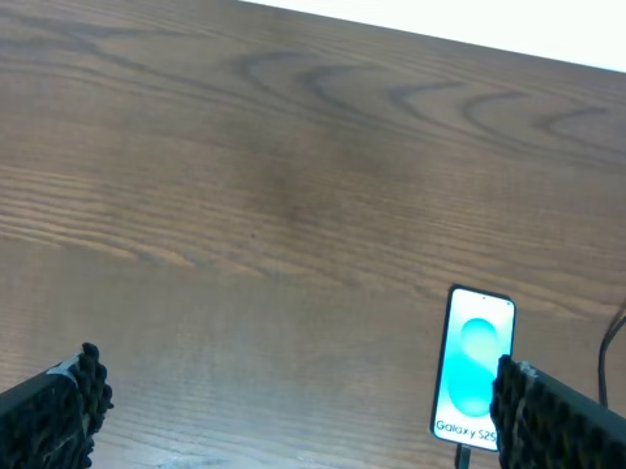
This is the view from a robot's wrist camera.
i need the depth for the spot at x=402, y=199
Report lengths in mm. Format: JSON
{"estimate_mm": 500}
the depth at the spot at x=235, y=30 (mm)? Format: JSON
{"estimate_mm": 533}
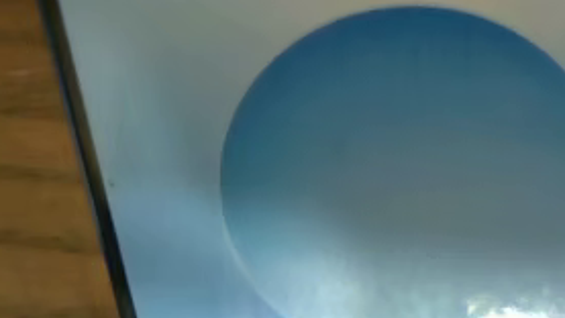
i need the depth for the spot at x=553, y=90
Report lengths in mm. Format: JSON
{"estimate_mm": 70}
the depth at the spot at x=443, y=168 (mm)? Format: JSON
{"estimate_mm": 76}
